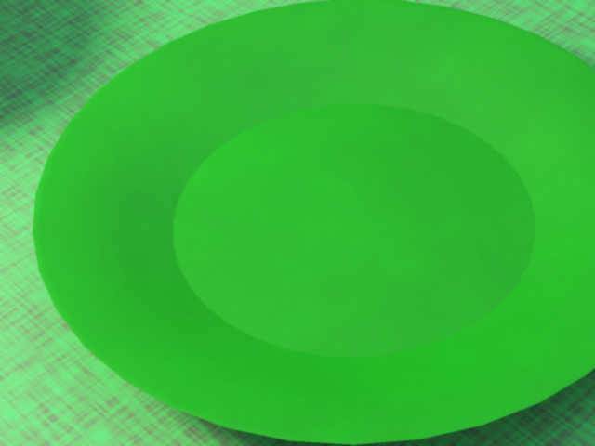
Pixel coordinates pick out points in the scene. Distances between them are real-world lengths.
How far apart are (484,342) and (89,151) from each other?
194 millimetres

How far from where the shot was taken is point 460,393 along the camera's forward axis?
556 millimetres

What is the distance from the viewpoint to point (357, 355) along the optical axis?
58.7 cm

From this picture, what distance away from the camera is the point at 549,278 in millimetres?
607

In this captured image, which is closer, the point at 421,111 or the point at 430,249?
the point at 430,249

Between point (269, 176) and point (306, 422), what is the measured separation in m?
0.15

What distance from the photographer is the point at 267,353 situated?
0.59 metres

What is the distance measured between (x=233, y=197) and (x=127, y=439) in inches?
5.18

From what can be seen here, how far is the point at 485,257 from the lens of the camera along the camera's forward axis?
0.62 m

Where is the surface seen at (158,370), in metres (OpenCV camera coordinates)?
(-0.052, 0.055, 0.567)

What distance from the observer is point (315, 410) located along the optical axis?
1.814 feet

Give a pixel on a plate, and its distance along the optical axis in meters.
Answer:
(333, 221), 0.641 meters

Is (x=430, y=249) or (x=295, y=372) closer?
(x=295, y=372)

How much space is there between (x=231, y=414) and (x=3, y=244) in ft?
0.50

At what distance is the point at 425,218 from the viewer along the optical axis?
2.098 feet

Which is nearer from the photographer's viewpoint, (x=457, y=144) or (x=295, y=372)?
(x=295, y=372)

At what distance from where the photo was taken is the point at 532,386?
551 millimetres

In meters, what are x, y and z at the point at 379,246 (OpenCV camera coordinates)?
(0.034, 0.010, 0.629)
